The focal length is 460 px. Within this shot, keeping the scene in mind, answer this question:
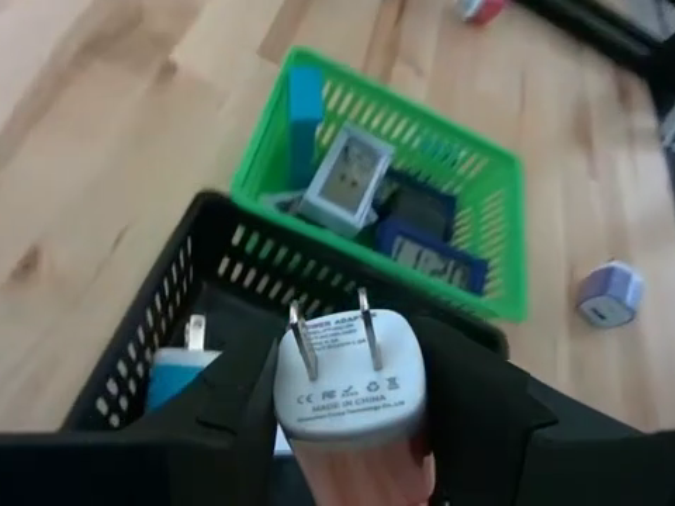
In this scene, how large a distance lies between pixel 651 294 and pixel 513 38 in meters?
0.277

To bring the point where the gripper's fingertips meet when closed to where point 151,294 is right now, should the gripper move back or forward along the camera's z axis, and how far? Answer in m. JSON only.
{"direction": "forward", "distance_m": 0.048}

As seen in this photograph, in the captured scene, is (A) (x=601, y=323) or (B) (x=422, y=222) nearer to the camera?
(B) (x=422, y=222)

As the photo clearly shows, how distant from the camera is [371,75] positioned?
35.0 cm

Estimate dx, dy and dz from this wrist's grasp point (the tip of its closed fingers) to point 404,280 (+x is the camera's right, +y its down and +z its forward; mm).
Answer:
(26, -8, 96)

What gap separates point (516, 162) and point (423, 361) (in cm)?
21.5

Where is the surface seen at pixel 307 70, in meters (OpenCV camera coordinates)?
(-0.015, -0.090, 0.226)

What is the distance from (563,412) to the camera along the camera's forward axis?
0.211 ft

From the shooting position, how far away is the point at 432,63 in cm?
39.0

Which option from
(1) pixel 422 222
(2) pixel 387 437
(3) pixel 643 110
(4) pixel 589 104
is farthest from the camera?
(3) pixel 643 110

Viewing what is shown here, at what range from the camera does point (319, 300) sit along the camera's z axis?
22.0 cm

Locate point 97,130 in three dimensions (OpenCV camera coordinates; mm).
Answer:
(-128, -66, 234)

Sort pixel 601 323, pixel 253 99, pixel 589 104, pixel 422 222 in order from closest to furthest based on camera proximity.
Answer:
pixel 422 222
pixel 253 99
pixel 601 323
pixel 589 104

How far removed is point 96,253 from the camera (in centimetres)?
20.6

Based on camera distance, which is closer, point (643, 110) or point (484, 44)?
point (484, 44)

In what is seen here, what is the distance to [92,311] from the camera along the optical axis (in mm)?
194

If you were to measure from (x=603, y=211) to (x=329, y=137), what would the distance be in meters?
0.259

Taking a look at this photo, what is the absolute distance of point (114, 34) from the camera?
267 mm

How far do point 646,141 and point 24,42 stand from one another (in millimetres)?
546

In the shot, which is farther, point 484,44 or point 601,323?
point 484,44

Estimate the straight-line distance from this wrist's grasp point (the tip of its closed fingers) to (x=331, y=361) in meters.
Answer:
0.020

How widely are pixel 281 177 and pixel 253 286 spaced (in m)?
0.075

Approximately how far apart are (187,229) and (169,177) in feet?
0.263

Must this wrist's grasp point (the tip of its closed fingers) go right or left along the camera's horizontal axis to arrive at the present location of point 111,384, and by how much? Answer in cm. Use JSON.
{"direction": "left", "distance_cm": 7.8}

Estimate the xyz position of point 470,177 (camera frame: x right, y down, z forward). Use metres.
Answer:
(0.083, -0.047, 0.291)

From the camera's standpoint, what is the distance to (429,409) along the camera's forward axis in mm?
91

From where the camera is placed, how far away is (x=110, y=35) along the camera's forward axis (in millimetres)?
265
